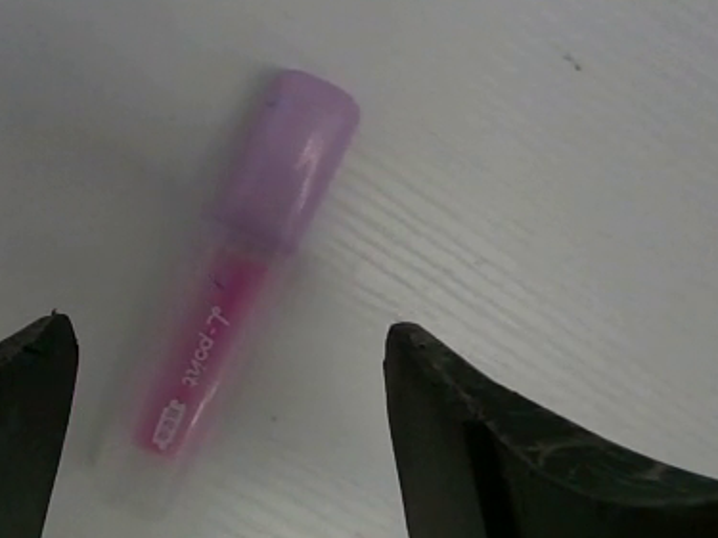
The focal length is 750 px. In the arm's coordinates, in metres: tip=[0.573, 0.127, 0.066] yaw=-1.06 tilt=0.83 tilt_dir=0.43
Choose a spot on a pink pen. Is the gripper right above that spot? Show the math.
Pink pen: at (303, 127)
Spot straight below the gripper: (219, 311)
Error right in the image ≈ 0.021 m
Error up in the image ≈ 0.046 m
Image right, in the arm's axes = (cos(yaw), sin(yaw)) = (cos(-1.06), sin(-1.06)) = (0.489, -0.872)
Image up, in the arm's axes = (-sin(yaw), cos(yaw)) = (0.872, 0.489)
Move = error right × image right + error up × image up = 0.021 × (0.489, -0.872) + 0.046 × (0.872, 0.489) = (0.050, 0.004) m
New position = tip + move = (0.573, 0.127) + (0.050, 0.004) = (0.623, 0.131) m
Length of the move = √(0.050² + 0.004²) = 0.050 m
Lined up (within 0.02 m)? 0.050 ≥ 0.02, so no
